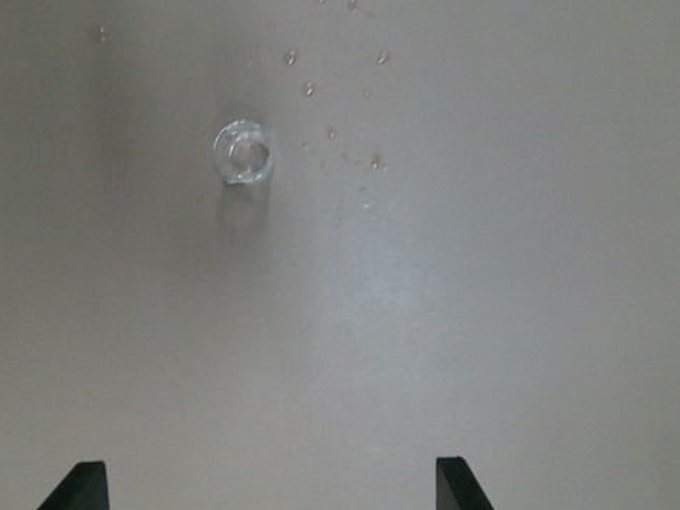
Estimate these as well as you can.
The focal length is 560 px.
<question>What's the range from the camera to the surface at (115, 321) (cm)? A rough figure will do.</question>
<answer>53 centimeters</answer>
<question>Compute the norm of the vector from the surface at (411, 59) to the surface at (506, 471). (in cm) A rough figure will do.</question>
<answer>41 centimeters</answer>
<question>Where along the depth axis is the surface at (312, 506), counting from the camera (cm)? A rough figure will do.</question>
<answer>55 centimeters</answer>
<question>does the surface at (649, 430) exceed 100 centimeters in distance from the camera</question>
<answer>no</answer>
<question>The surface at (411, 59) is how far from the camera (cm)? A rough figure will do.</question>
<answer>53 centimeters</answer>
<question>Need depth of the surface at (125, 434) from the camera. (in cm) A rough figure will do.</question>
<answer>54 centimeters</answer>
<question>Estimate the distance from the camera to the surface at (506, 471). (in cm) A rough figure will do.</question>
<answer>56 centimeters</answer>
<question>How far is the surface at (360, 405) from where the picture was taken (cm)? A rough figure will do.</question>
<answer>55 centimeters</answer>
